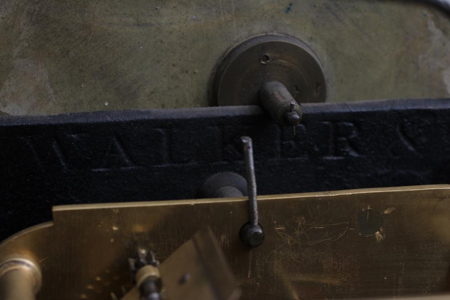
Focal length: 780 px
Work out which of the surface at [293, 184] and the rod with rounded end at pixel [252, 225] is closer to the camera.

The rod with rounded end at pixel [252, 225].

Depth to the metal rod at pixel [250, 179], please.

~181 mm.

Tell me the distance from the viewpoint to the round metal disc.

~241 mm.

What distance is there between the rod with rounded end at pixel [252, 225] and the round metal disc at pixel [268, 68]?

~75 mm.

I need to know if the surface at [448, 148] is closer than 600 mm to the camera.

Yep.

